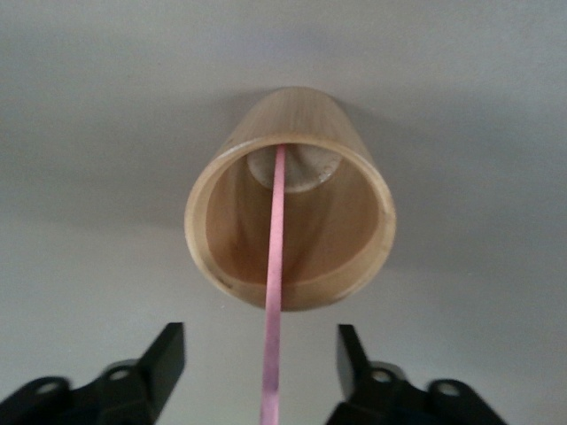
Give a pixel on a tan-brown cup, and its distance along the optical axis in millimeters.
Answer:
(290, 232), 205 millimeters

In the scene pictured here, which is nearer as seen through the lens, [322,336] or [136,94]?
[136,94]

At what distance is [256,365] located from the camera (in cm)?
36.0

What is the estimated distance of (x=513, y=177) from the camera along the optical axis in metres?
0.253

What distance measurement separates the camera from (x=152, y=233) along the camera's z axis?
11.44 inches

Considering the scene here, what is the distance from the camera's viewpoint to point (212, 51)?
0.224 meters

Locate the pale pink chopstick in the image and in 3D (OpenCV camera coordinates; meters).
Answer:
[276, 266], at (-0.004, 0.024, 0.159)

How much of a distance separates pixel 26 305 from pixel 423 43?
416 mm

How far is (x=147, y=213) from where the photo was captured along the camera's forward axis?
0.282 meters

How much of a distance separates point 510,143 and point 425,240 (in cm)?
9.3

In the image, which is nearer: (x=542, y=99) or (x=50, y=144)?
(x=542, y=99)

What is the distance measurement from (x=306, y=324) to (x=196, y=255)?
0.718 feet

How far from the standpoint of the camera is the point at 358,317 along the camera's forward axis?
1.060 ft

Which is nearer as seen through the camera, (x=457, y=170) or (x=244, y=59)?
(x=244, y=59)

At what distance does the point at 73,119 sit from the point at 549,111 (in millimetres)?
336

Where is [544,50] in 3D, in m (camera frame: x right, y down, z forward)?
(0.163, -0.103, 0.214)

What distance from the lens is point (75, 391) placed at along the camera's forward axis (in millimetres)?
108

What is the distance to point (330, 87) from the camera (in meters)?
0.231

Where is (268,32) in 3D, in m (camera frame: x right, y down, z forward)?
(-0.011, -0.116, 0.217)
